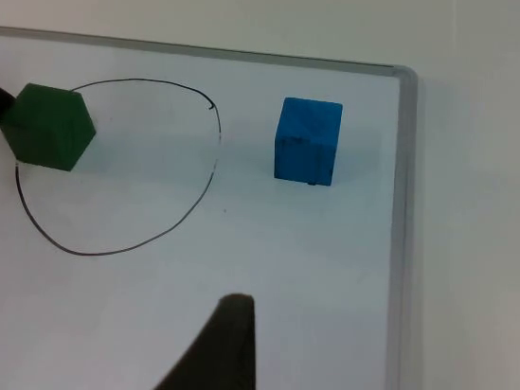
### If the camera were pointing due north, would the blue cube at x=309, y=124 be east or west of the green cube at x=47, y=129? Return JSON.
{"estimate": "east"}

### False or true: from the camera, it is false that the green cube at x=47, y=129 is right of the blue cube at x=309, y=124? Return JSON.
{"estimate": "true"}

